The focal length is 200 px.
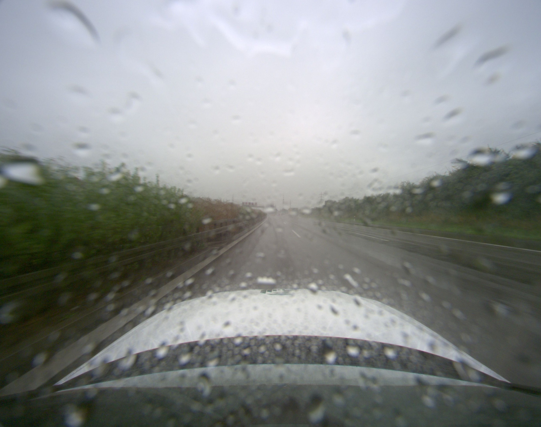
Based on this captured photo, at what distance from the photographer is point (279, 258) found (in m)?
6.96

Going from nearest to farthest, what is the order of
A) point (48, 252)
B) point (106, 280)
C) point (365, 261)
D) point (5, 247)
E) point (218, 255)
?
point (5, 247) < point (48, 252) < point (106, 280) < point (365, 261) < point (218, 255)

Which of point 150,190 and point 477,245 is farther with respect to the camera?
point 477,245

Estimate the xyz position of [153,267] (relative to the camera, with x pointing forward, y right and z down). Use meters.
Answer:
(4.99, -2.98, 1.35)

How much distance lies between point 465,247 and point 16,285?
12953mm

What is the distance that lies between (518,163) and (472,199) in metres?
4.40

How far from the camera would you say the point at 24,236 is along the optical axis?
8.60 ft

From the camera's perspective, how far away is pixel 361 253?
298 inches

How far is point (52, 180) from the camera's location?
2.81m

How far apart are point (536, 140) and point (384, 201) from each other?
2232 cm

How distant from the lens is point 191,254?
7.09 meters

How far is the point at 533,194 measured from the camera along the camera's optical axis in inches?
600

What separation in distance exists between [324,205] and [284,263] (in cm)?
7285

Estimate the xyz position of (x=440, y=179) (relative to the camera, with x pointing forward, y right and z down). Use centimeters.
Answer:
(2400, 1974, -384)

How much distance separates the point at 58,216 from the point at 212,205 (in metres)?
9.58

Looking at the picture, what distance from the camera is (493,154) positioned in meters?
17.8

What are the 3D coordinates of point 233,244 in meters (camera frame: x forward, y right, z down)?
(10.03, -2.01, 1.60)

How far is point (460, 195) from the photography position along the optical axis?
864 inches

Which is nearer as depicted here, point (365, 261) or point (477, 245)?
point (365, 261)

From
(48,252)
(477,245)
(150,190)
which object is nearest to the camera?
(48,252)

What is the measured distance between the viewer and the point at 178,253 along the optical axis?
6.28 meters

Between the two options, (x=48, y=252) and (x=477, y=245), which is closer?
(x=48, y=252)

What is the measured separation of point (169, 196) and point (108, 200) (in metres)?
2.43
